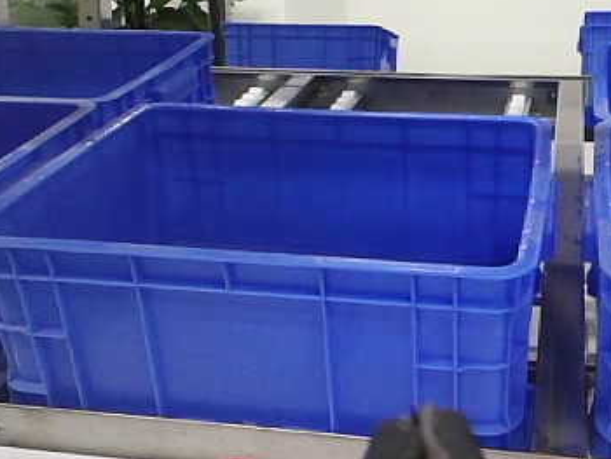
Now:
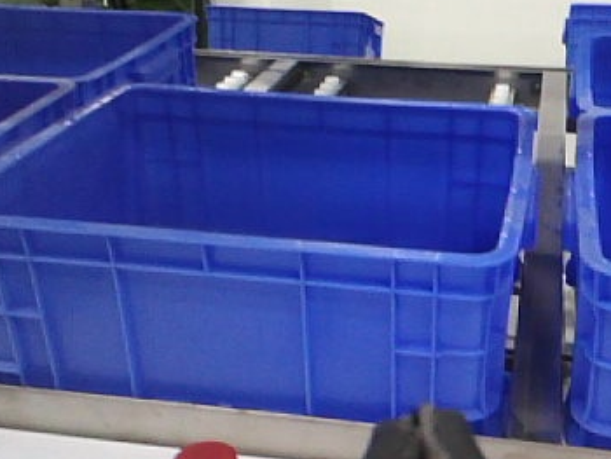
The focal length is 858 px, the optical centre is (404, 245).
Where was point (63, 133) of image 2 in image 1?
[85, 154]
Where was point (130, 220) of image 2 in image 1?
[151, 239]
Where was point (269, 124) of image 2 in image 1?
[287, 140]
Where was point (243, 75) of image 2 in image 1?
[260, 92]
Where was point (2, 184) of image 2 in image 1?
[26, 206]
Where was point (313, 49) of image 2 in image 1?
[328, 64]
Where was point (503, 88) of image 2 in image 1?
[519, 98]
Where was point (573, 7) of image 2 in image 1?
[587, 15]
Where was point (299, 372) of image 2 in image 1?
[322, 389]
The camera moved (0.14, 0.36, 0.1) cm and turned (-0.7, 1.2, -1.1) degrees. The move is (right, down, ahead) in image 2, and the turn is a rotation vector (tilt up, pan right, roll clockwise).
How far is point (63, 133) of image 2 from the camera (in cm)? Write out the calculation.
Match in image 1: (85, 154)
Lens distortion: small
With the camera's turn undone = (85, 154) rotated by (0.7, -1.2, 1.1) degrees = (66, 136)
Disparity in x = 66 − 63 = 3 px, too small to triangulate
Estimated depth ≈ 76.7 cm
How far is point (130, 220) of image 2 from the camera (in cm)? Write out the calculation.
Match in image 1: (151, 239)
Lens distortion: small
With the camera's turn undone = (151, 239) rotated by (0.7, -1.2, 1.1) degrees = (132, 223)
Disparity in y = 223 − 220 = 3 px, too small to triangulate
Estimated depth ≈ 88.9 cm
